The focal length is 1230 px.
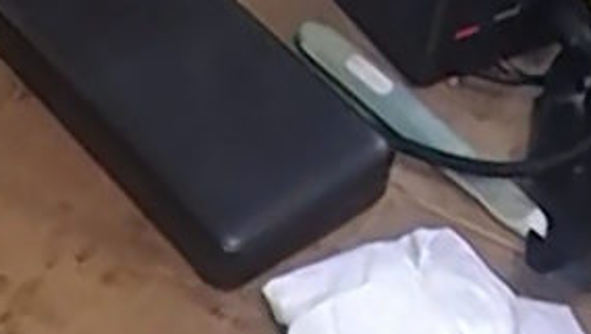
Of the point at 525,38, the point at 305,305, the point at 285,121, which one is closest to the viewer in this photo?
the point at 305,305

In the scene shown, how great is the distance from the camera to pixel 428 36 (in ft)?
1.426

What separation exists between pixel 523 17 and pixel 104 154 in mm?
156

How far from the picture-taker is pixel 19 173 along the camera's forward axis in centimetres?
40.2

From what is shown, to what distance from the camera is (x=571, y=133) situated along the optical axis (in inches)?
17.16

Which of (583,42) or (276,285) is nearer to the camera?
(276,285)

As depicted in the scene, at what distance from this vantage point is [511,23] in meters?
0.445

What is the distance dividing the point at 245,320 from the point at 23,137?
4.19 inches

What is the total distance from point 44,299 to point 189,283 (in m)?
0.046

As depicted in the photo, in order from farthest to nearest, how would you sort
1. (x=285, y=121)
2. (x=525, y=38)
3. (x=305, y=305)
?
(x=525, y=38)
(x=285, y=121)
(x=305, y=305)

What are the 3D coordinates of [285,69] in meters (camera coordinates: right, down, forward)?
(-0.004, -0.033, 0.422)

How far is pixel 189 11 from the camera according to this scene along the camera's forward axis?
431 millimetres

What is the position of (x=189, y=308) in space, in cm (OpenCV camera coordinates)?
(-3.3, 4.4, 37.7)

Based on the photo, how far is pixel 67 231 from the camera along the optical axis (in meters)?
0.388

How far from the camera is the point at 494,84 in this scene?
45.1cm

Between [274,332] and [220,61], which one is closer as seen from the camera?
[274,332]

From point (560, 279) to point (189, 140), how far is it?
0.409 feet

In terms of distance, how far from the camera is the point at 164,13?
432 mm

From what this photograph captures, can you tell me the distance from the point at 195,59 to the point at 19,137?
6.6 centimetres

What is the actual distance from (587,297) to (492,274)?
0.030 m

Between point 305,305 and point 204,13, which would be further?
point 204,13

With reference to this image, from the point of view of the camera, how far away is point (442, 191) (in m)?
0.415

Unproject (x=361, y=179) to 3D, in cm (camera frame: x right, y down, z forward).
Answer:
(2.1, 0.4, 39.6)
